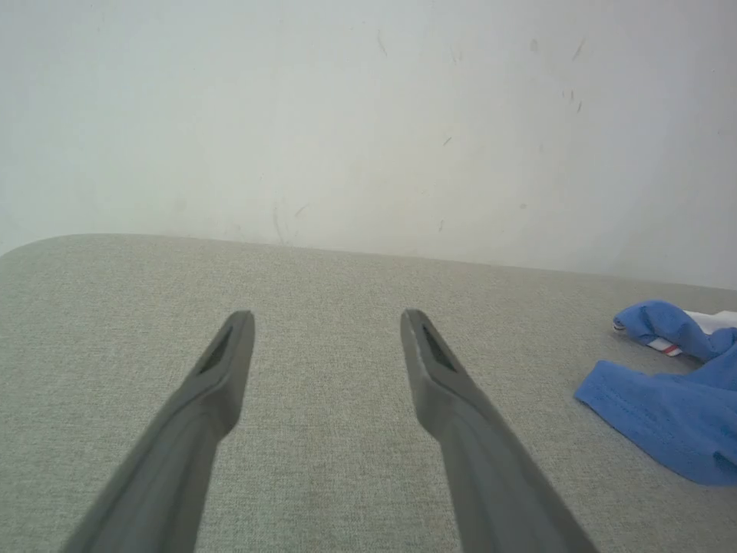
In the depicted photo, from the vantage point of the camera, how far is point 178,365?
24.7 cm

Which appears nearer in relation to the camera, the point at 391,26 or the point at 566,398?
the point at 566,398

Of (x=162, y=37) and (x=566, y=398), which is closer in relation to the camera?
(x=566, y=398)

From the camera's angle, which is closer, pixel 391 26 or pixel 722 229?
pixel 391 26

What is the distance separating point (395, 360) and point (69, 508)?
202 millimetres

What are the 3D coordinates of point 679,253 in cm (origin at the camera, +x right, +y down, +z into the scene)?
(57.5, -4.2, 73.0)

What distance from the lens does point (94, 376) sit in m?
0.230

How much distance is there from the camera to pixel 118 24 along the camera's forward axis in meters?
0.425

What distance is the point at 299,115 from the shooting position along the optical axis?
513 millimetres

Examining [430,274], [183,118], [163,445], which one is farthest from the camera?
[183,118]

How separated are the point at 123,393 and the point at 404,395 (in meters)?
0.175

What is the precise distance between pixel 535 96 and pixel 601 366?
0.421 m

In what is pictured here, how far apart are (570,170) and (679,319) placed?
0.348 metres

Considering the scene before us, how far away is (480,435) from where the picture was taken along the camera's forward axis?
0.068m

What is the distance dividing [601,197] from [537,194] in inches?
4.40

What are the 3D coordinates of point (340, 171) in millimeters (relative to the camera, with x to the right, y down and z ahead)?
(-43, -155, 563)

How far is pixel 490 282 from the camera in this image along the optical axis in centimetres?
43.3

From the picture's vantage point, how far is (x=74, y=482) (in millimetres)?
176

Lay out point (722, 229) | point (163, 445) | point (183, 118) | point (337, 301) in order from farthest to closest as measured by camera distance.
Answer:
point (722, 229) → point (183, 118) → point (337, 301) → point (163, 445)

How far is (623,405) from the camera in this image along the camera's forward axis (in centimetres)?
25.8

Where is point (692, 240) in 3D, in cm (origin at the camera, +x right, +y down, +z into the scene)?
(58.7, -6.6, 71.6)

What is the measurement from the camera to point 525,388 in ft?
0.917

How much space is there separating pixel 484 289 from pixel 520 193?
28.0 centimetres
